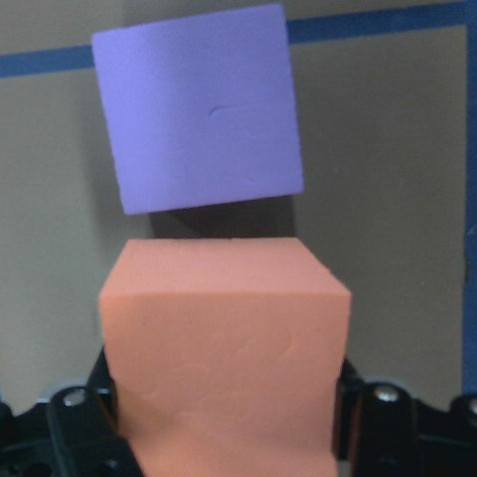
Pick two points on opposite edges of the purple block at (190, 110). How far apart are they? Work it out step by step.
Actual size: about 5.9 cm
Endpoints: (107, 121), (294, 98)
Apparent size = sqrt((294 - 107)^2 + (121 - 98)^2) = 188 px
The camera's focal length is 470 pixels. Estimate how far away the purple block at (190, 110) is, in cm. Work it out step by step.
Depth = focal length * actual size / apparent size = 470 * 5.9 / 188 = 14.8 cm
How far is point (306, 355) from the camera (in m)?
0.12
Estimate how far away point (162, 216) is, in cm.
21.6
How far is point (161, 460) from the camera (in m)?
0.13
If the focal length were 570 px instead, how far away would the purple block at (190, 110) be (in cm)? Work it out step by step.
Depth = focal length * actual size / apparent size = 570 * 5.9 / 188 = 17.9 cm
